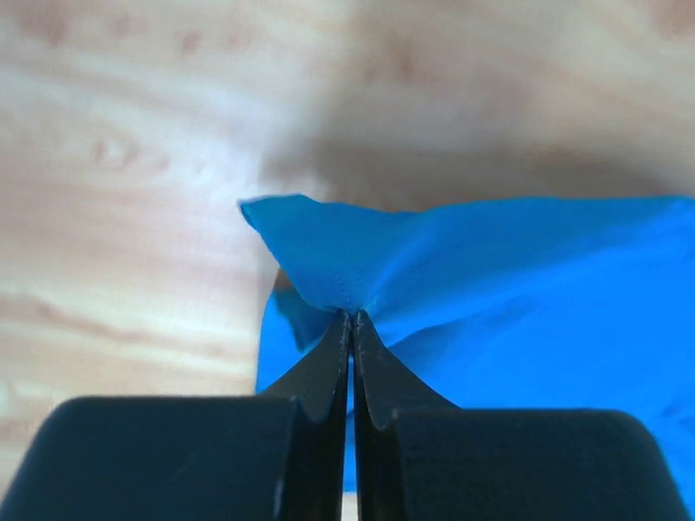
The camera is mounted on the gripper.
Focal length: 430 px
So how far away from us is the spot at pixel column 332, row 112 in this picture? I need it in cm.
23.7 centimeters
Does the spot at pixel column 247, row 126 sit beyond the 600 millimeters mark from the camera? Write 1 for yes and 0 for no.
0
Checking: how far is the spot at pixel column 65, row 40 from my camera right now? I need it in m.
0.210 meters
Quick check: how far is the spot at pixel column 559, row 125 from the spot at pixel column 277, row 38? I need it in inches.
6.7 inches
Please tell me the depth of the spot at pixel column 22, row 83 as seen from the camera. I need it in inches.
8.5 inches
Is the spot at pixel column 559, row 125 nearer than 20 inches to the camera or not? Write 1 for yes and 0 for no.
1
